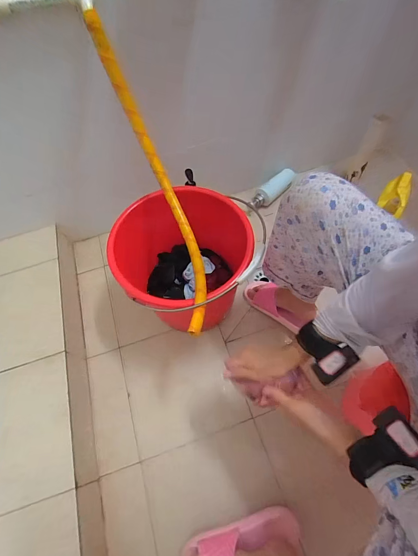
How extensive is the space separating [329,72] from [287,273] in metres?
0.785

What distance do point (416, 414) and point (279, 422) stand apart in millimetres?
305

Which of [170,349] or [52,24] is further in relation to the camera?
[170,349]

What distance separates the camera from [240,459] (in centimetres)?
69.6

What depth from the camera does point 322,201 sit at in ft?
1.342

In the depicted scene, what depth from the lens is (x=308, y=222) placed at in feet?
1.430

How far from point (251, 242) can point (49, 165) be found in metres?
0.630

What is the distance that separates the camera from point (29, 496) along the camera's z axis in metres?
0.584

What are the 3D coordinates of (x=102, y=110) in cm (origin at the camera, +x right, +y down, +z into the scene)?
(-26.8, -42.1, 70.5)

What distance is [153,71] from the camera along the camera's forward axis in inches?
34.01

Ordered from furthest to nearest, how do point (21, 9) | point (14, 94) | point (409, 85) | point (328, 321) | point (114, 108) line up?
1. point (409, 85)
2. point (114, 108)
3. point (14, 94)
4. point (21, 9)
5. point (328, 321)

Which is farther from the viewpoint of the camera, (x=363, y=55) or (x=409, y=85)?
(x=409, y=85)

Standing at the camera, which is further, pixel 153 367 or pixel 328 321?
pixel 153 367

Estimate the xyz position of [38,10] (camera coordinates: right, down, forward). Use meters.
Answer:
(-0.295, -0.464, 0.486)

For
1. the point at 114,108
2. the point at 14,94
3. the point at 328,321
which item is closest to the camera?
the point at 328,321

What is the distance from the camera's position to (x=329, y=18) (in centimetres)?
75.0

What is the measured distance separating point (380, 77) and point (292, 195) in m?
0.948

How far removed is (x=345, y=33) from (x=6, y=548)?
149.0cm

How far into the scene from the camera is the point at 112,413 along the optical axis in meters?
0.761

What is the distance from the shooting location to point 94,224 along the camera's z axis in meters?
1.008

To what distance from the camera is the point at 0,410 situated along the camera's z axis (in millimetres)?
674

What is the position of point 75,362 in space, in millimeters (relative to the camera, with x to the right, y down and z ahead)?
(-373, 238, 789)

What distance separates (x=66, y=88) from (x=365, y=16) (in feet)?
2.711
